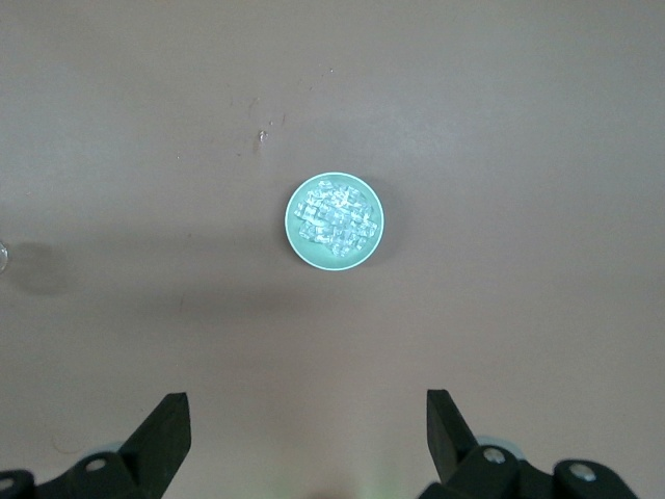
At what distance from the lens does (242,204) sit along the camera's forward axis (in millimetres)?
597

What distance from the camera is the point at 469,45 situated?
55.4 cm

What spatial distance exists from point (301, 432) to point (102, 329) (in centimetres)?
36.4

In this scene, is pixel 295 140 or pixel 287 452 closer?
pixel 295 140

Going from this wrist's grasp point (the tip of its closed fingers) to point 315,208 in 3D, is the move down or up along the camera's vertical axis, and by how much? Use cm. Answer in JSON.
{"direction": "up", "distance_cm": 12.0}

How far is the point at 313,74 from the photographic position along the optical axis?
0.562 m

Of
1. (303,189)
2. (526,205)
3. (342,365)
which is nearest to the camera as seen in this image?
(303,189)

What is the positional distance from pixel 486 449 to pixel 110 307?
0.654 m

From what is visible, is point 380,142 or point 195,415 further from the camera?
point 195,415

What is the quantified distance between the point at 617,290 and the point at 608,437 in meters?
0.256

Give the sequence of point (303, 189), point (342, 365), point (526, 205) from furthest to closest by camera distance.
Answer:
point (342, 365)
point (526, 205)
point (303, 189)

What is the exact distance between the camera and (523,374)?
648 mm

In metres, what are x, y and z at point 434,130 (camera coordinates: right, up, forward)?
(0.143, 0.173, 0.576)

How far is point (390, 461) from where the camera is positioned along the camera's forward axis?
678mm

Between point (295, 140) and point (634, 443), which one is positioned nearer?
point (295, 140)

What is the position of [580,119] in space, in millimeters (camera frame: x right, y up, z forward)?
(352, 190, 572)

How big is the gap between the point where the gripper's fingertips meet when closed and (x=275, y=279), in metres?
0.461

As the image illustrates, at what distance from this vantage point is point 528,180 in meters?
0.589

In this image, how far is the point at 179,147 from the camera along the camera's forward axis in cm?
58.1

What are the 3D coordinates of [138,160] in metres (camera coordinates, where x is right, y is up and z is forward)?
(-0.287, 0.133, 0.585)

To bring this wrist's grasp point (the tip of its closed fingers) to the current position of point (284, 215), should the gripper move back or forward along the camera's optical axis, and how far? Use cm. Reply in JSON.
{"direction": "forward", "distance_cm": 43.6}

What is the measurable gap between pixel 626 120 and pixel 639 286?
0.832 feet

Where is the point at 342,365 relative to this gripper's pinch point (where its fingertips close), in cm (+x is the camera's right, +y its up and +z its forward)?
(2.3, -12.3, 48.1)

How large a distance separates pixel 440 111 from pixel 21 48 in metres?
0.593

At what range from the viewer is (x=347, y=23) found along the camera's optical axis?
549mm

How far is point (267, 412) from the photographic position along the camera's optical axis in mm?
661

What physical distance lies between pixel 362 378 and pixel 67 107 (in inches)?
23.61
